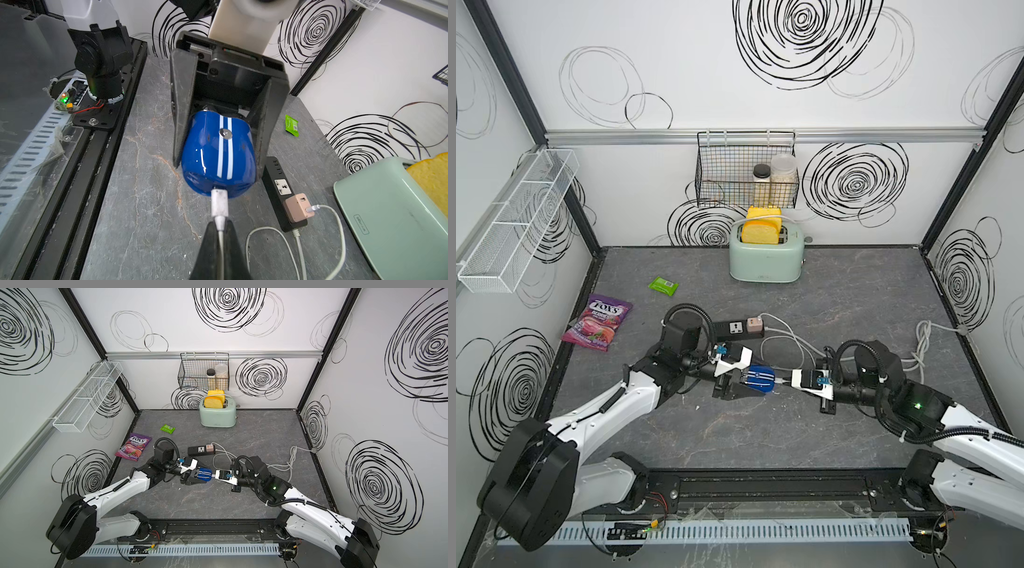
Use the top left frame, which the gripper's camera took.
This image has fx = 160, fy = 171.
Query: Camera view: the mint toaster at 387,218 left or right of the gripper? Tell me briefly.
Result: It's right for the mint toaster at 387,218.
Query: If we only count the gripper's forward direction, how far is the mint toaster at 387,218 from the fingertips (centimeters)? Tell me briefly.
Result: Close to 16.2cm.
